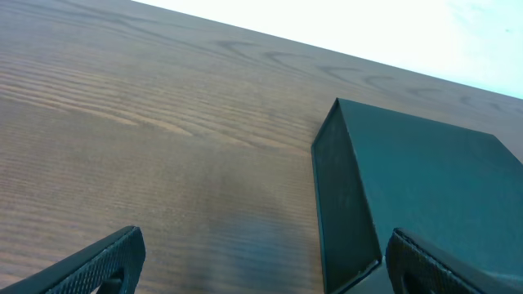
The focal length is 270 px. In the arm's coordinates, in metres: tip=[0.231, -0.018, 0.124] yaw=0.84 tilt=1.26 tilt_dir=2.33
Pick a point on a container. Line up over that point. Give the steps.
Container: pixel (425, 188)
Where the gripper would land: below the picture
Error right in the picture ≈ 0.148 m
Error up in the picture ≈ 0.085 m
Picture right, in the arm's axes = (cos(yaw), sin(yaw)) = (cos(0.84), sin(0.84)) = (0.667, 0.745)
Picture up, in the arm's axes = (-sin(yaw), cos(yaw)) = (-0.745, 0.667)
Move = error right × picture right + error up × picture up = 0.148 × (0.667, 0.745) + 0.085 × (-0.745, 0.667) = (0.035, 0.167) m
Goal = tip + move = (0.231, -0.018) + (0.035, 0.167) = (0.266, 0.149) m
Length of the move = √(0.035² + 0.167²) = 0.171 m
Lined up before the move (within 0.02 m)? 0.171 ≥ 0.02, so no
